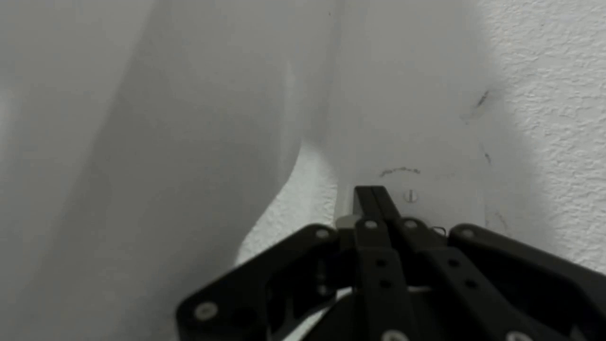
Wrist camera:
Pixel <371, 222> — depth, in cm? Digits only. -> 12.9
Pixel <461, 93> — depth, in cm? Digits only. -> 19.6
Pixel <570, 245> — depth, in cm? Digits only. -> 15.2
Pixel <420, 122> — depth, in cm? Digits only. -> 19.7
